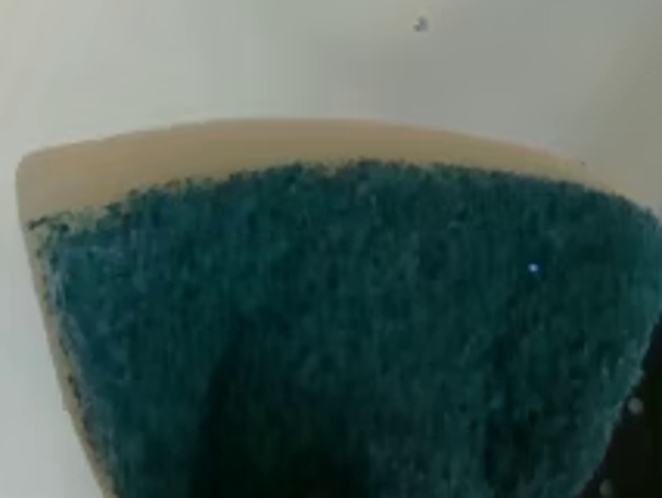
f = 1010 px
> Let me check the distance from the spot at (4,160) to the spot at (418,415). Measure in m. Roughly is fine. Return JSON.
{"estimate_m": 0.10}
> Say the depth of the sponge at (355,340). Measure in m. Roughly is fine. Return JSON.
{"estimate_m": 0.09}
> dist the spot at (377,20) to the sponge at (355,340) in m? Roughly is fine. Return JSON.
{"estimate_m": 0.11}
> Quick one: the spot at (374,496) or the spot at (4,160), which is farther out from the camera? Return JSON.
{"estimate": "spot at (4,160)"}
